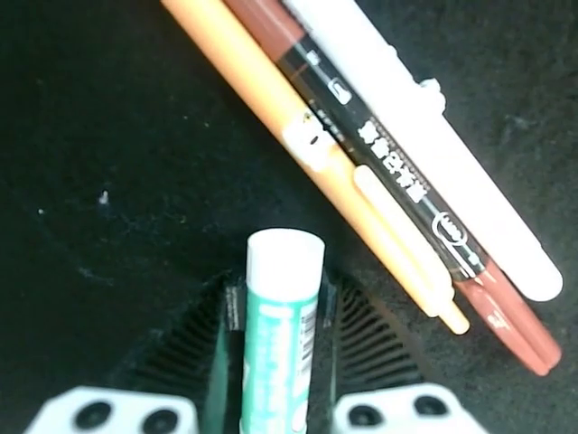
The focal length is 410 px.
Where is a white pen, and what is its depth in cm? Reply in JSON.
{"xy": [452, 172], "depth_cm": 10.5}
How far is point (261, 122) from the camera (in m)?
0.116
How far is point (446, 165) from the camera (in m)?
0.104
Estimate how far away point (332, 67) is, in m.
0.098
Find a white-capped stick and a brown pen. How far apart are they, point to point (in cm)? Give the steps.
White-capped stick: pixel (279, 352), depth ~ 11.4 cm
Brown pen: pixel (389, 162), depth ~ 10.5 cm
Offset across the image ~ 5.9 cm
Depth offset = 11.4 - 10.5 = 0.9 cm
Distance = sqrt(offset across the image**2 + depth offset**2) = sqrt(5.9**2 + 0.9**2) = 6.0 cm
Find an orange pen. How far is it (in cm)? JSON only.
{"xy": [239, 86], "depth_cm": 10.0}
